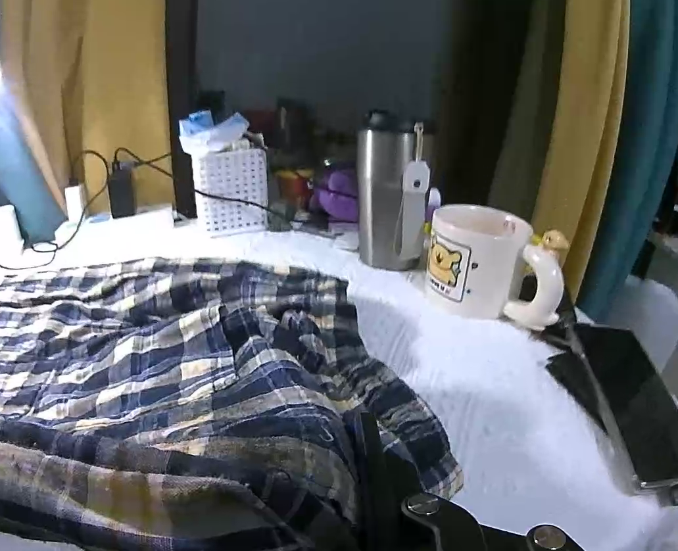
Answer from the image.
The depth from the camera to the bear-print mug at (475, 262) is 33 centimeters.
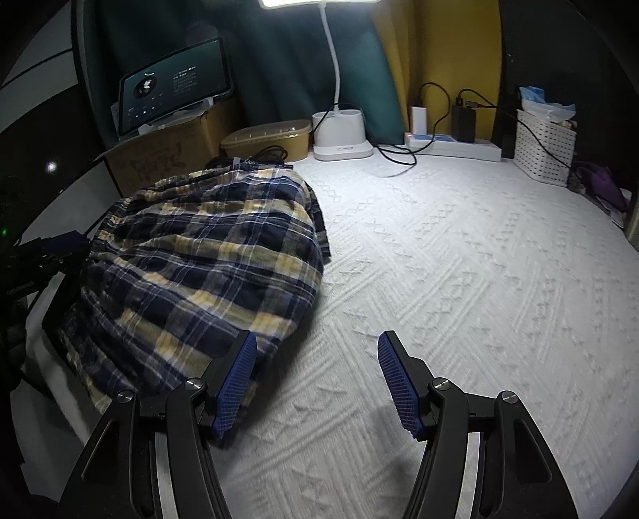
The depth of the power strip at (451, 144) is 34 centimeters.
